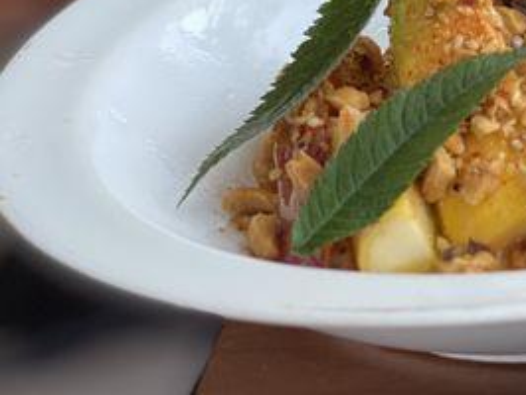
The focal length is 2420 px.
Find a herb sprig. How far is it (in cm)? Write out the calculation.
Location: (394, 149)
Edges: (293, 245), (525, 48)
Size in the image = √((525 - 293)² + (245 - 48)²) = 304 px
Physical size ≈ 6.3 cm
Distance from the camera = focal length · physical size / size in the image = 2420 · 6.3 / 304 = 50.2 cm
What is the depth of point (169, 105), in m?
0.577
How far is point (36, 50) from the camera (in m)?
0.566
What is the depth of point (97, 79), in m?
0.558
